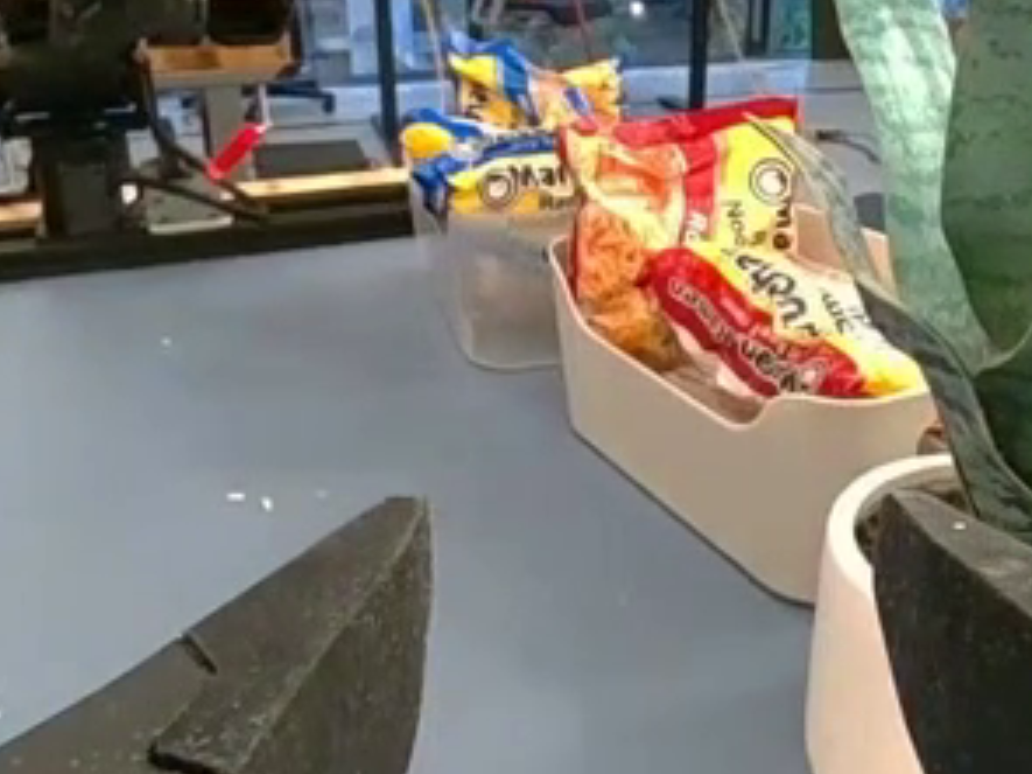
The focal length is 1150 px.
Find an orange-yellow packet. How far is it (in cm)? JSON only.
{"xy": [687, 180], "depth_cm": 45.7}
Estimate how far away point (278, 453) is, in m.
0.456
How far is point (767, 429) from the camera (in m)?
0.354
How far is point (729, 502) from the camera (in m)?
0.383
